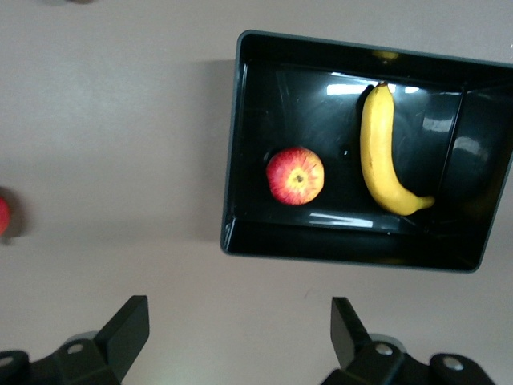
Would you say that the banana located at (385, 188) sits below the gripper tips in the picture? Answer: No.
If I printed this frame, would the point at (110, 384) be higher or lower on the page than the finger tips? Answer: The point at (110, 384) is lower in the frame.
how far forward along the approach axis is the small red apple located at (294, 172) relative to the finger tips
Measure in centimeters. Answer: Approximately 22 centimeters.
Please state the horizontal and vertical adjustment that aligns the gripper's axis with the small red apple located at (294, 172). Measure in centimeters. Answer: It's 5 centimeters right and 7 centimeters up in the gripper's frame.
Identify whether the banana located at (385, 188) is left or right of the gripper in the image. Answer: Confirmed: right.
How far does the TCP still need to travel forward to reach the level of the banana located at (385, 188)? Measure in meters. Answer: 0.25 meters from the fingertips.
